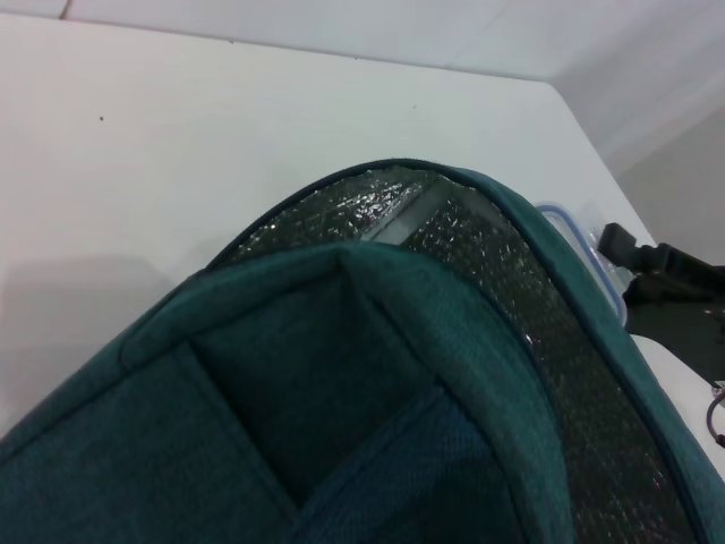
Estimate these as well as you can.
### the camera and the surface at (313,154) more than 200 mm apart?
yep

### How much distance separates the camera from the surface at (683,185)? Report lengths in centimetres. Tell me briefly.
The surface at (683,185) appears at a camera distance of 151.5 cm.

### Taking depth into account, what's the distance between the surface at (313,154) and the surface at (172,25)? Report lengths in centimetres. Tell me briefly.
A string stretched from the surface at (313,154) to the surface at (172,25) would measure 12.0 cm.

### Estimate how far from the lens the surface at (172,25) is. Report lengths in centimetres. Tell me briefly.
From the viewpoint of this photo, the surface at (172,25) is 43.4 cm away.

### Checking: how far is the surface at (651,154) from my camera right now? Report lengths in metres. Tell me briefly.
Along the camera's viewing axis, the surface at (651,154) is 1.486 m out.

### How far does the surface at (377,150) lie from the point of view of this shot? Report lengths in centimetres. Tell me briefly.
The surface at (377,150) appears at a camera distance of 53.2 cm.

